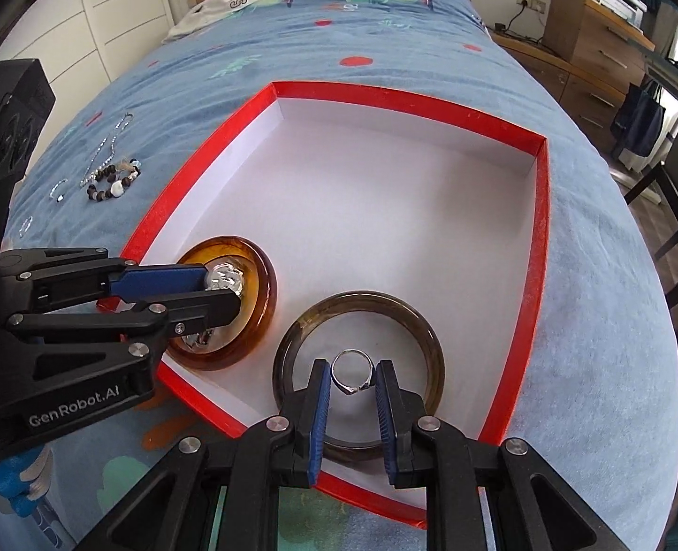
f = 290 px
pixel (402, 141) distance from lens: 19 centimeters.
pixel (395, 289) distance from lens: 14 centimeters.
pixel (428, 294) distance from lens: 13 centimeters.
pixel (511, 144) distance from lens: 15 centimeters.
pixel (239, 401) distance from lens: 12 centimeters.
